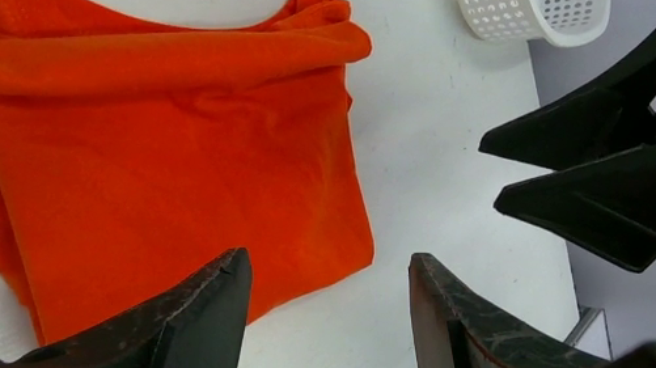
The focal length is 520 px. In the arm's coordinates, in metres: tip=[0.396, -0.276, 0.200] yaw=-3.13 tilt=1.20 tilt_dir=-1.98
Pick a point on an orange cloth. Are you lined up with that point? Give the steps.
Orange cloth: at (115, 148)
Spot straight below the gripper: (119, 266)
Offset right in the picture ≈ -0.004 m
Offset up in the picture ≈ 0.059 m
Picture right, in the arm's axes = (cos(yaw), sin(yaw)) = (cos(-3.13), sin(-3.13)) = (-1.000, -0.012)
Picture up, in the arm's axes = (-sin(yaw), cos(yaw)) = (0.012, -1.000)
Move = offset right × picture right + offset up × picture up = -0.004 × (-1.000, -0.012) + 0.059 × (0.012, -1.000) = (0.005, -0.059) m
Goal = tip + move = (0.396, -0.276) + (0.005, -0.059) = (0.401, -0.335) m
Length of the move = √(0.005² + (-0.059)²) = 0.059 m
Lined up (within 0.02 m)? 0.059 ≥ 0.02, so no
